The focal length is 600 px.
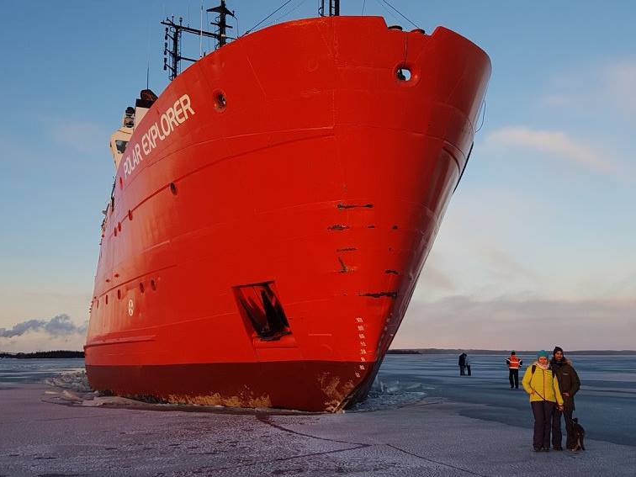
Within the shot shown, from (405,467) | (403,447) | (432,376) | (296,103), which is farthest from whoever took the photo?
(432,376)

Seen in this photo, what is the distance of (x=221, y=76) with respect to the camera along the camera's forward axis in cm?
842

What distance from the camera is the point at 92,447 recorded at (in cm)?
644

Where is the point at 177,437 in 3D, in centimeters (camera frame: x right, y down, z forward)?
(-164, 233, 703)

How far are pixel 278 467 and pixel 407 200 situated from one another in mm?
3955

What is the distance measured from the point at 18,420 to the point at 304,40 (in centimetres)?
731

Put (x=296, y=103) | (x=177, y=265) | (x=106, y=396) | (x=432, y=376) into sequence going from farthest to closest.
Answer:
(x=432, y=376), (x=106, y=396), (x=177, y=265), (x=296, y=103)

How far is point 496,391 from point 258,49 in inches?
458

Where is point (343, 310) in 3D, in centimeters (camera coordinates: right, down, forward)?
(33, 93, 774)

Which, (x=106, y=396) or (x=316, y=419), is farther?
(x=106, y=396)

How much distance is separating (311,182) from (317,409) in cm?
323

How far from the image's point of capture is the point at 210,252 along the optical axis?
28.7 ft

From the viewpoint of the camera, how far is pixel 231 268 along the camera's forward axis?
845cm

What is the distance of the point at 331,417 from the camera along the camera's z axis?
27.3 feet

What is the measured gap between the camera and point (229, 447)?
20.6ft

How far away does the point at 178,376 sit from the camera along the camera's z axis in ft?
31.6

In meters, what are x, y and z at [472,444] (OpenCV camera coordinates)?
(1.70, 2.27, 6.57)

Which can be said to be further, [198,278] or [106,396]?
[106,396]

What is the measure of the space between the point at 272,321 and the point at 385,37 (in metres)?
4.13

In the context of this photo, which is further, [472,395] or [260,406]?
[472,395]

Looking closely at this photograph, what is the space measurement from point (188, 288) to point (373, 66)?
4.26 m

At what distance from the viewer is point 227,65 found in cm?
834

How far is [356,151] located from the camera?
25.1 feet
